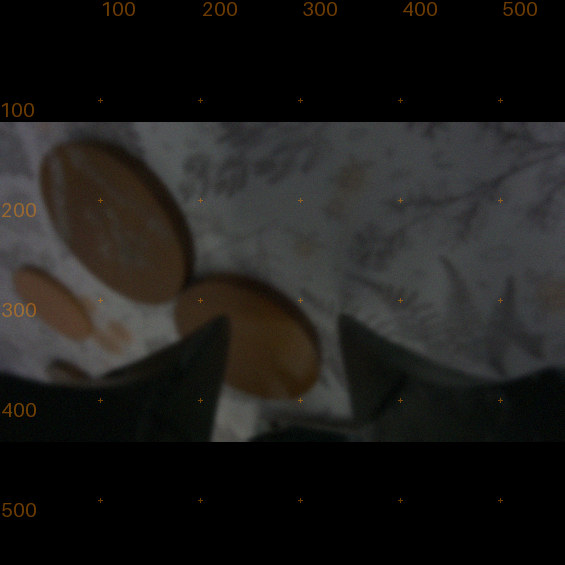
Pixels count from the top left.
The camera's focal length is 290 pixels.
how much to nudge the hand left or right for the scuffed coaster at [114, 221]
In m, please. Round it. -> left by 0.10
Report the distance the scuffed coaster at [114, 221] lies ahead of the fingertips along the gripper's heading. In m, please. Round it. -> 0.06
